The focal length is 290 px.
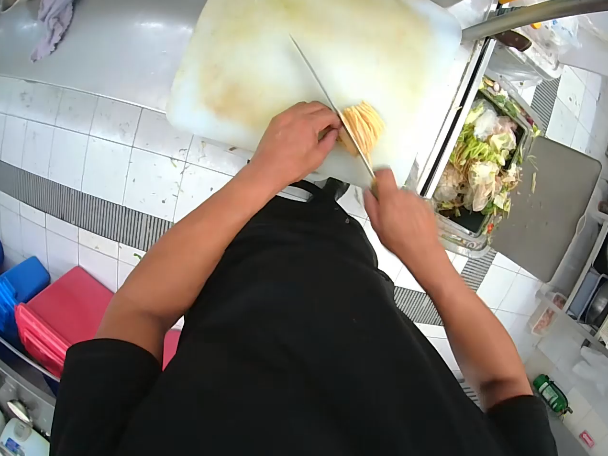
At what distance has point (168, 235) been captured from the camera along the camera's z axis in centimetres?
31.2

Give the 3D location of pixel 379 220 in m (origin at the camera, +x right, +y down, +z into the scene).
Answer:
(0.100, -0.010, 0.382)

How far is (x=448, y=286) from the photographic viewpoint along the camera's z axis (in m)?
0.329

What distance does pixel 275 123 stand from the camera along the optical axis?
34.7 centimetres

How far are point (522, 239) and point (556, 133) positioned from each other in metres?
1.339

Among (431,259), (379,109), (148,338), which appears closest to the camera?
(148,338)

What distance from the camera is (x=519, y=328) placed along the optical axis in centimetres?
190.3

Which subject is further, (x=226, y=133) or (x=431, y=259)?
(x=226, y=133)

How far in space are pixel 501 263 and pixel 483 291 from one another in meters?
0.223

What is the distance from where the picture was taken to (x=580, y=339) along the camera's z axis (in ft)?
4.214

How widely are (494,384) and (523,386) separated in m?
0.044

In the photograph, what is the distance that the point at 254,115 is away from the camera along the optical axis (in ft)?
1.311

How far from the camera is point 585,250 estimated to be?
1603 mm

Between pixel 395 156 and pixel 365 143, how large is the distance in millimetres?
57

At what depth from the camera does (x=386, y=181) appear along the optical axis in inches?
14.72

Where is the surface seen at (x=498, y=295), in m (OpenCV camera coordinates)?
(1.299, 0.456, 1.627)

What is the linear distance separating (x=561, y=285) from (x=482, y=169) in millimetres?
2038

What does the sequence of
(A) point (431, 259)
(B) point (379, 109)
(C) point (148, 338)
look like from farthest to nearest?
(B) point (379, 109) → (A) point (431, 259) → (C) point (148, 338)

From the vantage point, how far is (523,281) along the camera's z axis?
64.08 inches

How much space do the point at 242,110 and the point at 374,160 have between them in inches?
8.29

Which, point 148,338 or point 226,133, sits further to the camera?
point 226,133

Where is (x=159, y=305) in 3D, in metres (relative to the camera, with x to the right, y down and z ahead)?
(-0.158, 0.081, 0.281)
